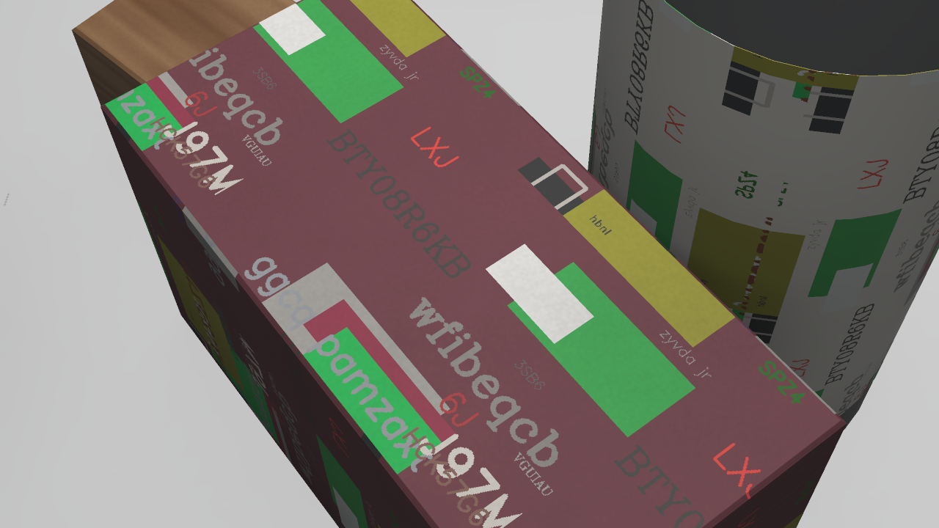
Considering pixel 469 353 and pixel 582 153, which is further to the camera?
pixel 582 153

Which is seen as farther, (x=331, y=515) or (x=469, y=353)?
(x=331, y=515)

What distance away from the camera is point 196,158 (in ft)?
0.79

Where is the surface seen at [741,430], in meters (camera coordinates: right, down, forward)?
(0.043, 0.026, 0.209)

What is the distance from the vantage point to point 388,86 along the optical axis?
0.25 metres

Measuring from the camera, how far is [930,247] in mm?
233

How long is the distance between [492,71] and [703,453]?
0.565 feet

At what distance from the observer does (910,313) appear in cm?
31.1

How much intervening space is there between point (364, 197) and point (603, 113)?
0.04 metres

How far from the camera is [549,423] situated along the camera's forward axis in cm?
21.0

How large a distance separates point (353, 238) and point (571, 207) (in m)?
0.04

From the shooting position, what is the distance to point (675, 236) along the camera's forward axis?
0.747 feet

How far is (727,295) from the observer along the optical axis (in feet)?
0.76

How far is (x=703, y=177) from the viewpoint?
21.1cm

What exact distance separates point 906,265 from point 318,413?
0.11 m

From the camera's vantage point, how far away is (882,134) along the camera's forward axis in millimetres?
192

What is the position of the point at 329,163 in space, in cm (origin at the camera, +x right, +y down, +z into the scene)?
(-2.6, -1.8, 24.0)

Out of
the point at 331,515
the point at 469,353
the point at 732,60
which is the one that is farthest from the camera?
the point at 331,515

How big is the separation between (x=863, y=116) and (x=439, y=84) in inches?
3.49

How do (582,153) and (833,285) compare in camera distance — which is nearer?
(833,285)

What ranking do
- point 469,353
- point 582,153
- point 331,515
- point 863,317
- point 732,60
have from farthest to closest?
point 582,153, point 331,515, point 863,317, point 469,353, point 732,60

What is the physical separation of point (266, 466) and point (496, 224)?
9.4cm

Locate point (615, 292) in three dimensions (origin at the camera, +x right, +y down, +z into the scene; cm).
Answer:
(2.5, 0.5, 22.4)
